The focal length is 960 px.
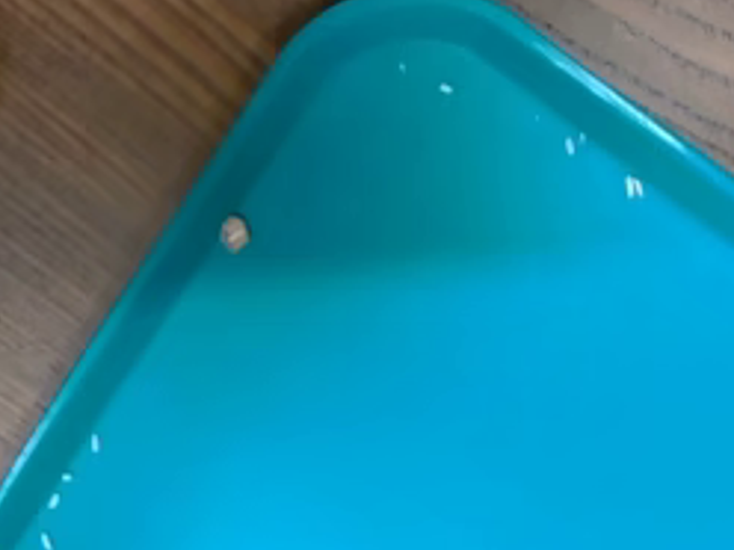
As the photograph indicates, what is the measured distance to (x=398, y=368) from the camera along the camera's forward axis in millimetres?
309

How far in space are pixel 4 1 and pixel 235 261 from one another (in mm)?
97

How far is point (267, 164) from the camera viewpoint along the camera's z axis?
291 mm

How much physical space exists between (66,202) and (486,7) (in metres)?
0.138

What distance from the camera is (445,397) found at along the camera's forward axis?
1.021 ft

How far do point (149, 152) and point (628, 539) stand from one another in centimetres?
20.3

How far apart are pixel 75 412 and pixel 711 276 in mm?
205

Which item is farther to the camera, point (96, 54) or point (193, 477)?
point (193, 477)

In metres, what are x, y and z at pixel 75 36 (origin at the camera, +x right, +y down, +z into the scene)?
(-0.082, -0.068, 0.287)

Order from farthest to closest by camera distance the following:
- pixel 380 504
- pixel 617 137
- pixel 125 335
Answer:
pixel 380 504 → pixel 125 335 → pixel 617 137

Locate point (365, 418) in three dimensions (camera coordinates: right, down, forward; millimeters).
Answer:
(0, 47, 314)

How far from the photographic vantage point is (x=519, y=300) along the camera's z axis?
301 mm

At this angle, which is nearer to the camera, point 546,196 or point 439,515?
point 546,196

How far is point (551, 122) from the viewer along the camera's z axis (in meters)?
0.285

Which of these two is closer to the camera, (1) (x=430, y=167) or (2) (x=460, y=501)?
(1) (x=430, y=167)

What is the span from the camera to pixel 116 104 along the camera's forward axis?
0.959ft

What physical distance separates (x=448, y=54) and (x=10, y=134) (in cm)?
13.1

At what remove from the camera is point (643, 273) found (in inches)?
11.72

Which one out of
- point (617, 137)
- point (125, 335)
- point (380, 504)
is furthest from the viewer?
point (380, 504)

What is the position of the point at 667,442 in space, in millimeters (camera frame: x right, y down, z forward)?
(101, 56, 313)

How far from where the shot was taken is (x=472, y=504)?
0.321m

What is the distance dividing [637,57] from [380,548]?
181mm

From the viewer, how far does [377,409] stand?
313mm
